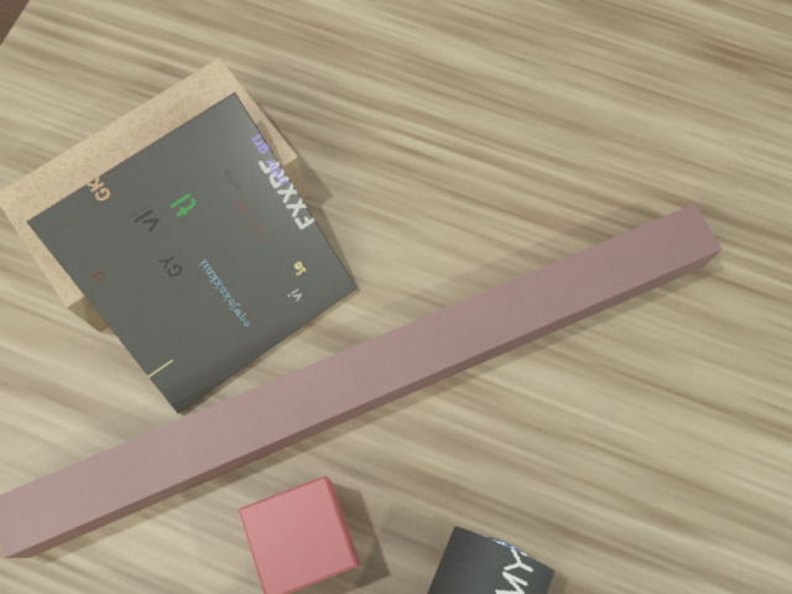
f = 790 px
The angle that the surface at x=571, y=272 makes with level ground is 0°.
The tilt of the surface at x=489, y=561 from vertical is 74°.
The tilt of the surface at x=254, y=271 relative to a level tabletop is 37°.
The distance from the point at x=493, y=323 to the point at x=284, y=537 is 0.095 m.
